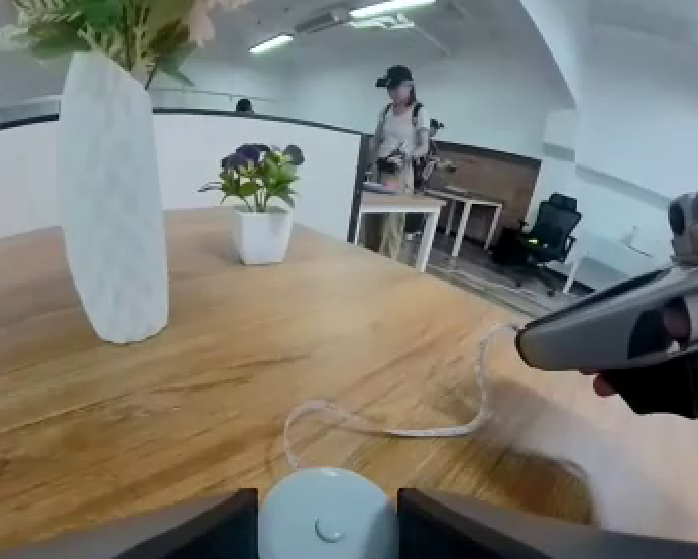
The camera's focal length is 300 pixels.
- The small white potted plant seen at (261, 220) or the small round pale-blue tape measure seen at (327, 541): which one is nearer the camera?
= small round pale-blue tape measure
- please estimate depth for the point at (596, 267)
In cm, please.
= 320.5
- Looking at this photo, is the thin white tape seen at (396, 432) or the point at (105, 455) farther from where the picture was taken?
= thin white tape seen at (396, 432)
